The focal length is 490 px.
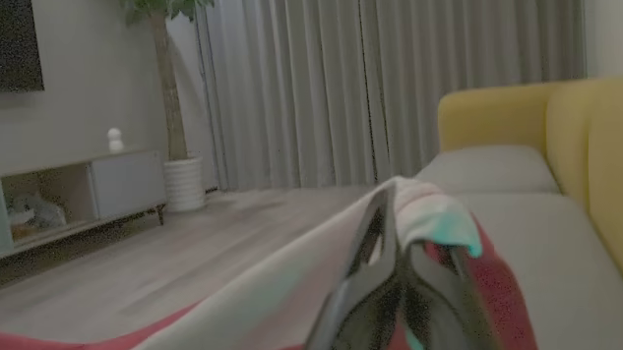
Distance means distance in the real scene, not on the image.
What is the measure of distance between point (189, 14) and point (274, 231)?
5.255 feet

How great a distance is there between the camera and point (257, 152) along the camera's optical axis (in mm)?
4059

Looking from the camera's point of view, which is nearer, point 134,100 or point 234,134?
point 134,100

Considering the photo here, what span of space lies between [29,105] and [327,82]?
1.879 m

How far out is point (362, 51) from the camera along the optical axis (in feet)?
11.889

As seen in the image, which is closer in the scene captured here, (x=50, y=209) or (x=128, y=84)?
(x=50, y=209)

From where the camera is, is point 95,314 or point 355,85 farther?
point 355,85

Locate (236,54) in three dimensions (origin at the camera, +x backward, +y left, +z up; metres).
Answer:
(-4.010, 0.579, 0.961)

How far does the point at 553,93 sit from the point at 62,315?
2.288 metres

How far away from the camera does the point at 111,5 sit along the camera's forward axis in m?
3.331

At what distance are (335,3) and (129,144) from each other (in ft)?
5.716

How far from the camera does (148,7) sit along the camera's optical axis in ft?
11.100

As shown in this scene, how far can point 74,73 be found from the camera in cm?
307.0

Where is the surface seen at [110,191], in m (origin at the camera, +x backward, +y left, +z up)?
(-2.818, 1.052, -0.085)

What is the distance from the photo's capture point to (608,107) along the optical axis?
3.488ft

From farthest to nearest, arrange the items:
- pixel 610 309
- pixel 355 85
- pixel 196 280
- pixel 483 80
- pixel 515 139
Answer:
1. pixel 355 85
2. pixel 483 80
3. pixel 515 139
4. pixel 196 280
5. pixel 610 309

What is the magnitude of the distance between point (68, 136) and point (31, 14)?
0.671 metres

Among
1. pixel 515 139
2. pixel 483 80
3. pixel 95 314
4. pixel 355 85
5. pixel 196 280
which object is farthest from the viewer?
pixel 355 85

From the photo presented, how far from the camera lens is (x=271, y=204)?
3402 mm

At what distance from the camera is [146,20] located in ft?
11.839

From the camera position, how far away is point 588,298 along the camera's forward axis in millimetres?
650

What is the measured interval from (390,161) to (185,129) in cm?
155.2

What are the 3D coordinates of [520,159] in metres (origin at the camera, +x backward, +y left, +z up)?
(-1.934, -0.875, 0.064)
